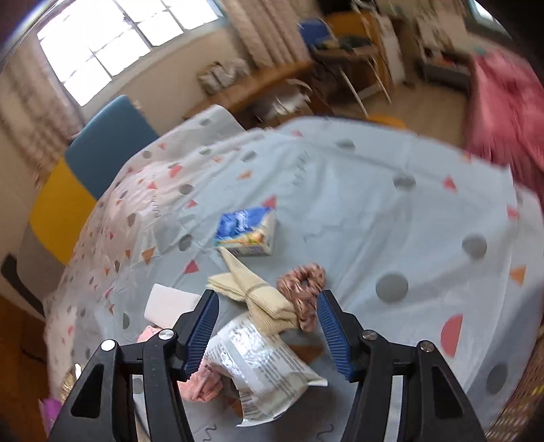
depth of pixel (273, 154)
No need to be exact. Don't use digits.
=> thirty-five centimetres
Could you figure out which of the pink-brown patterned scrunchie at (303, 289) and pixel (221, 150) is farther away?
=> pixel (221, 150)
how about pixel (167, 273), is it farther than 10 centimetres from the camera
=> yes
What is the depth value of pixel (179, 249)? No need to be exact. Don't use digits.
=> thirty-two centimetres
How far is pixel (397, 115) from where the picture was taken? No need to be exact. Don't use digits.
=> one hundred five centimetres
